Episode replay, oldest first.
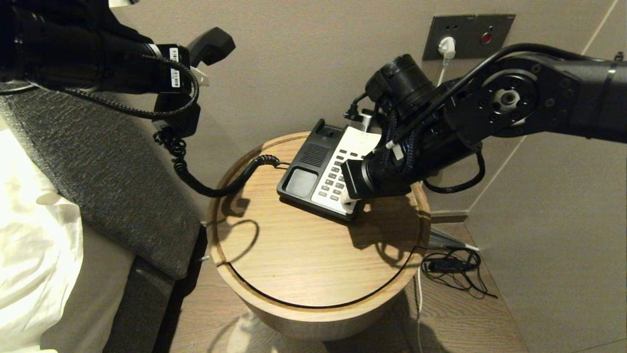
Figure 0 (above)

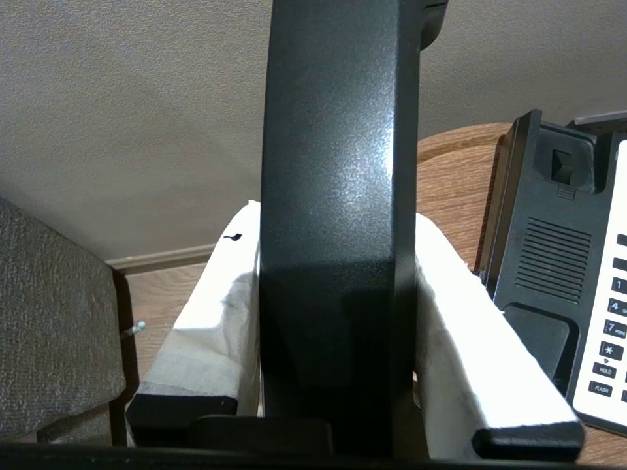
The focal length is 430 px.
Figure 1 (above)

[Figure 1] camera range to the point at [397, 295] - 0.086 m
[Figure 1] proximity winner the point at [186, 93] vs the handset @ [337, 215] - the handset @ [337, 215]
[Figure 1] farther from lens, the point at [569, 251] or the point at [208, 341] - the point at [569, 251]
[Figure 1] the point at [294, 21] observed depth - 0.094 m
